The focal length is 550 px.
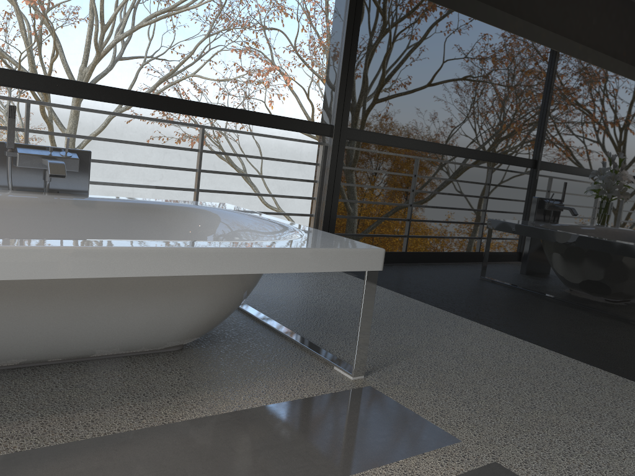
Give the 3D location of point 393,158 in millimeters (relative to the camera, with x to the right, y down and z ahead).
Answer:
(512, -496, 3705)

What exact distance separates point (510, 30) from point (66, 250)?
2.58 m

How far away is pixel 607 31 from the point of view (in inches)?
101

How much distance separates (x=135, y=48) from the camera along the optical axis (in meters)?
4.86

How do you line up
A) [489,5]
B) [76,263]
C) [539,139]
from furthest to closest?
[489,5]
[539,139]
[76,263]

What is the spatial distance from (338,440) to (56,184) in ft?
6.08

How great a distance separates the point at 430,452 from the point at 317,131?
2.86 metres

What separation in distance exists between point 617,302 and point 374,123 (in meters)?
2.00

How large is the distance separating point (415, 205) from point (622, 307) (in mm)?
1387

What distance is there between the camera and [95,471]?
132 centimetres

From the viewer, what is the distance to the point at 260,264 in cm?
174

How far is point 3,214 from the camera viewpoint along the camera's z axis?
230cm

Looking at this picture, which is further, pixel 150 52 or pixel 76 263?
pixel 150 52

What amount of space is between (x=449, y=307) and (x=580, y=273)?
2.74ft

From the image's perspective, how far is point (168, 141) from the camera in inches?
199

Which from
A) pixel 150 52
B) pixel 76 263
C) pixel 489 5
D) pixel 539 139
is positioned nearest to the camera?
pixel 76 263

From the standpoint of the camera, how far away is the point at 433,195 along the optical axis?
3407mm

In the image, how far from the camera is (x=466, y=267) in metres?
3.19

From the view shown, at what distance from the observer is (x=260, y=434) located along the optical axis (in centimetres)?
158

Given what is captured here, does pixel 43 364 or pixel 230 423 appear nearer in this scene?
pixel 230 423

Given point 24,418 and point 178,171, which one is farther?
point 178,171

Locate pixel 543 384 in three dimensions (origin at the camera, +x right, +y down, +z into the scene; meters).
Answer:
(0.93, 0.63, 2.26)

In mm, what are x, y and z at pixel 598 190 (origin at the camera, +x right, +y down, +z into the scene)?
(1318, -197, 2583)
